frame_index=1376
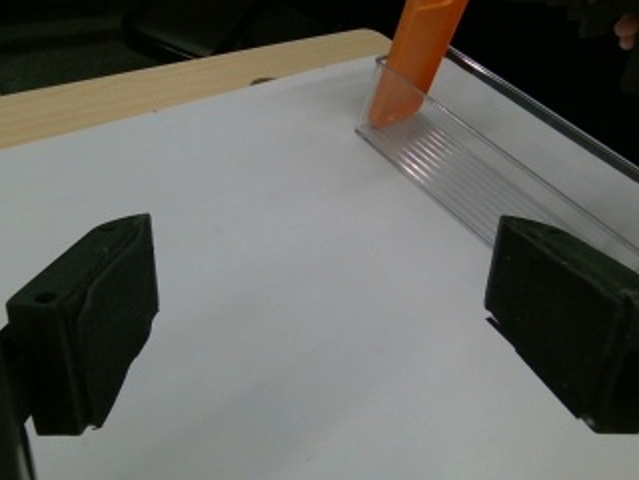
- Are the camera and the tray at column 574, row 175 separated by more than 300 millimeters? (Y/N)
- Y
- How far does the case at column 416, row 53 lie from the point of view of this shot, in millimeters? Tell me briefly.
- 384 millimeters or so.
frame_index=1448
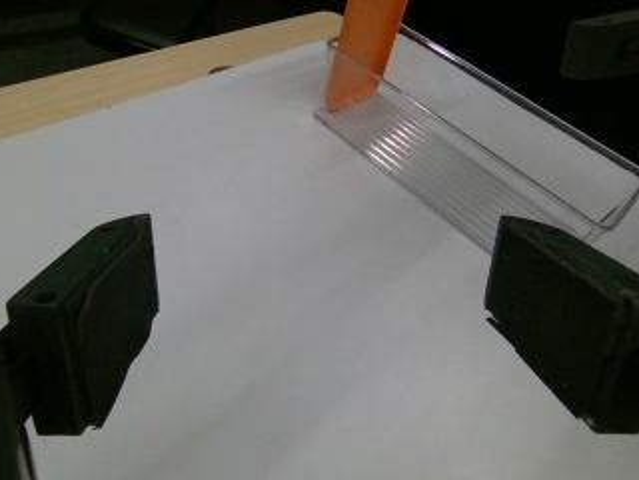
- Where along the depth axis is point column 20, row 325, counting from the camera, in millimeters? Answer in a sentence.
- It's roughly 63 millimeters from the lens.
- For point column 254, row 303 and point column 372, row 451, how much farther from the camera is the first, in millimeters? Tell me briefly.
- 42 millimeters behind.
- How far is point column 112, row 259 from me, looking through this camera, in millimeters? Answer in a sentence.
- The camera is 78 millimeters from point column 112, row 259.
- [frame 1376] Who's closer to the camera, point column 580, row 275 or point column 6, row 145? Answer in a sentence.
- The nearer one is point column 580, row 275.
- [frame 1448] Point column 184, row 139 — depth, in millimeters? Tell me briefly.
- Looks like 365 millimeters.
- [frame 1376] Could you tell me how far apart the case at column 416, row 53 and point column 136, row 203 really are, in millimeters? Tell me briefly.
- roughly 268 millimeters
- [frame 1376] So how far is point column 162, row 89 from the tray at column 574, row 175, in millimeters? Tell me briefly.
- About 435 millimeters apart.
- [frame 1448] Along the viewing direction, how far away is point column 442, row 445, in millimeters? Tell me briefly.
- Somewhere near 249 millimeters.
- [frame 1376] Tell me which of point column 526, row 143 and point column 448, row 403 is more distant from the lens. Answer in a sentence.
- Point column 526, row 143 is farther.
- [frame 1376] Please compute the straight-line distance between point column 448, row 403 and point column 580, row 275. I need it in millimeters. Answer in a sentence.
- I'd say 210 millimeters.
